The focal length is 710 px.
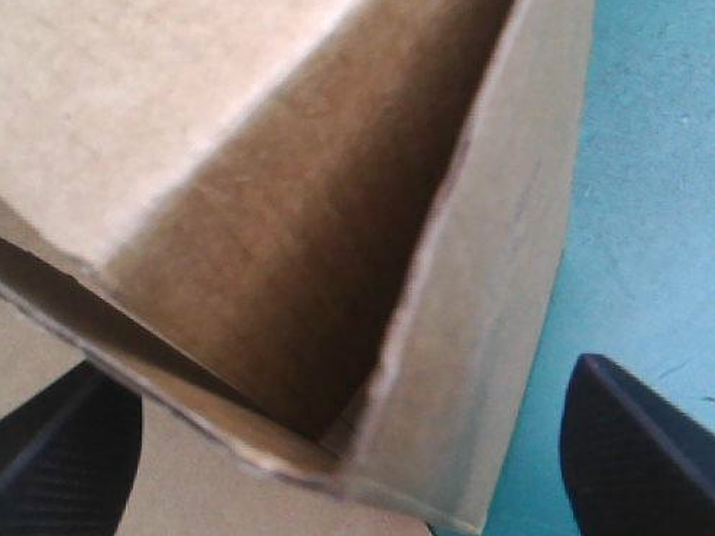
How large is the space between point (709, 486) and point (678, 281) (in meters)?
0.178

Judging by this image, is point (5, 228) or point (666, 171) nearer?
point (666, 171)

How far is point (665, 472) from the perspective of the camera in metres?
0.091

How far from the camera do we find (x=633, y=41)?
0.271 m

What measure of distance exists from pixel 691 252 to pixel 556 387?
0.065m

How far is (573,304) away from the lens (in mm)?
253

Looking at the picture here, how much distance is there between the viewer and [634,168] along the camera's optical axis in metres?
0.259

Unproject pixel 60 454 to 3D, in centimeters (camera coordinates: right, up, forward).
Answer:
(-3.8, -2.3, 9.3)

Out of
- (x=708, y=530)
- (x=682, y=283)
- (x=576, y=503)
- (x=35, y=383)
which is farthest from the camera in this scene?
(x=35, y=383)

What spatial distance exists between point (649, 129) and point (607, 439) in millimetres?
187

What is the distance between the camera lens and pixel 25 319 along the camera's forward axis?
1.003 feet

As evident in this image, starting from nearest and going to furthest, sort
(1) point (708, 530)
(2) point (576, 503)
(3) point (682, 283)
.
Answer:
(1) point (708, 530) < (2) point (576, 503) < (3) point (682, 283)

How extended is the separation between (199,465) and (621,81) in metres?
0.212

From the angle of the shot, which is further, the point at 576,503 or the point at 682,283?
the point at 682,283

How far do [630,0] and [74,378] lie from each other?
255 millimetres

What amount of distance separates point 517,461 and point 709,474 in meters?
0.163

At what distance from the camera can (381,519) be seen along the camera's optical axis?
24.7 centimetres

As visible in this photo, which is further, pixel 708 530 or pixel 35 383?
pixel 35 383

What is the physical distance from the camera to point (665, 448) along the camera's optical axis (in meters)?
0.092

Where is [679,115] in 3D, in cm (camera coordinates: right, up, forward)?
(11.7, 5.6, 26.0)

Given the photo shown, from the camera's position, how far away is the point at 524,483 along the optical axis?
0.242 m

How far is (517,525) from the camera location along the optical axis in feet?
0.785

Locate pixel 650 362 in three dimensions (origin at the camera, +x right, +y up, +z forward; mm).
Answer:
(96, -31, 242)
